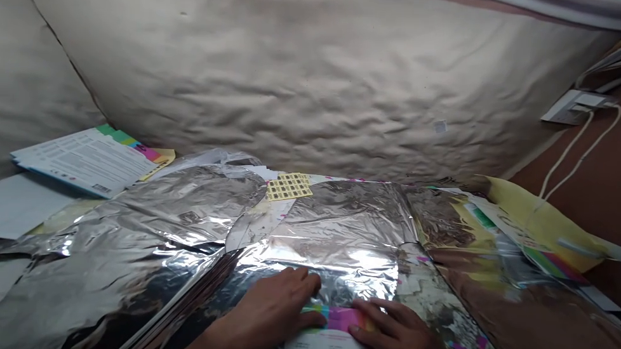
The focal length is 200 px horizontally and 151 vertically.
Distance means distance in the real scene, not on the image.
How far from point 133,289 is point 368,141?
1.989 feet

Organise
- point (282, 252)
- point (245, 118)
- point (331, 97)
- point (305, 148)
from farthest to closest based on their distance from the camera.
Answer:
point (305, 148) → point (245, 118) → point (331, 97) → point (282, 252)

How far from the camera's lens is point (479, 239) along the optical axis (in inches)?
20.08

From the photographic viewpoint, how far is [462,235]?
50.9cm

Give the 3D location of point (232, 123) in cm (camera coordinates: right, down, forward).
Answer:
(-20.4, -17.9, 54.1)

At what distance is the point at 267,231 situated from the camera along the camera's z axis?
44.0 cm

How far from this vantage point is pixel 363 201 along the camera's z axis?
0.569 m

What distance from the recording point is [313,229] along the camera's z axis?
454 mm

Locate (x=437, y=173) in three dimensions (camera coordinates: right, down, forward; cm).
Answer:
(41.8, -0.2, 62.9)

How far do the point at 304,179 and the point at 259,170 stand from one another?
0.474ft

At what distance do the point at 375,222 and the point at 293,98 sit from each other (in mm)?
448

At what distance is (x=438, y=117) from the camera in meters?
0.479

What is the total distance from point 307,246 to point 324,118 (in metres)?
0.399

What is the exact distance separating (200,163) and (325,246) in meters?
0.468

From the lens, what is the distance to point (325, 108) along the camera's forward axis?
1.593 ft

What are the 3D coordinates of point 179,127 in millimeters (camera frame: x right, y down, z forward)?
(-346, -164, 554)

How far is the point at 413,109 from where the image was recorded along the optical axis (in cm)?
46.8

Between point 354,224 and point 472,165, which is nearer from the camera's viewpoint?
point 354,224

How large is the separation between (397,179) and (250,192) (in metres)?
0.470

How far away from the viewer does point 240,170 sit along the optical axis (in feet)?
2.023

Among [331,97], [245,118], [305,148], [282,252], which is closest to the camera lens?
[282,252]

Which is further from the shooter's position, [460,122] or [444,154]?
[444,154]

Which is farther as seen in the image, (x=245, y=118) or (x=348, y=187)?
(x=348, y=187)
